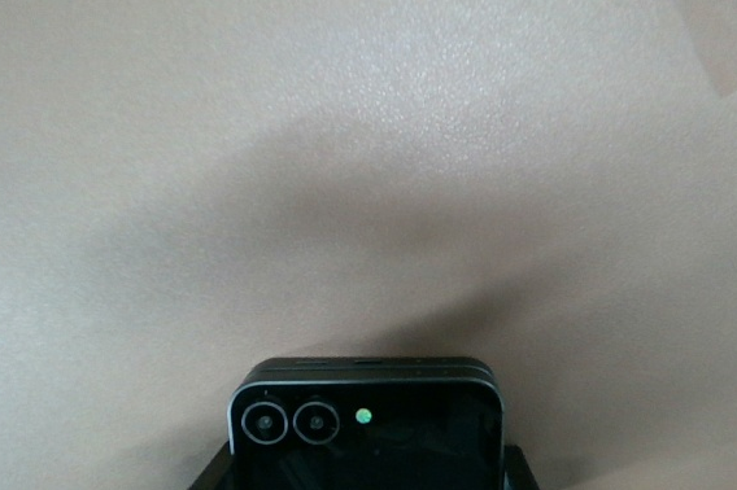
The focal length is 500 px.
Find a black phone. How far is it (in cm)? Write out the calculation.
Location: (367, 460)
Edges: (235, 467), (502, 467)
Span in pixels = 502 - 235 = 267 px
True span ~ 7.0 cm
Depth = focal length * true span / span in pixels = 500 * 7.0 / 267 = 13.1 cm
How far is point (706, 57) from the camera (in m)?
0.12
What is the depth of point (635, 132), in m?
0.13
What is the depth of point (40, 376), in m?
0.15
